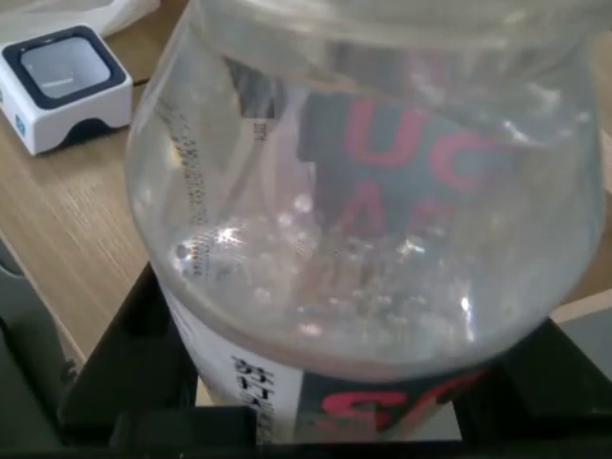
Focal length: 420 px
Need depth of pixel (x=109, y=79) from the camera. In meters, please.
Depth: 0.414 meters.
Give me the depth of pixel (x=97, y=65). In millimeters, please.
Somewhere near 422 millimeters.
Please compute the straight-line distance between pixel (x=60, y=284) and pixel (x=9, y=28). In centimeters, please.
Close to 33.3 centimeters.
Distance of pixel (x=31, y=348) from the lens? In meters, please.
The depth is 0.941 meters.
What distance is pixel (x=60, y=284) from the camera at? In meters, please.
0.366 meters or so.
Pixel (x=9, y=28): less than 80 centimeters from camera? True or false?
True
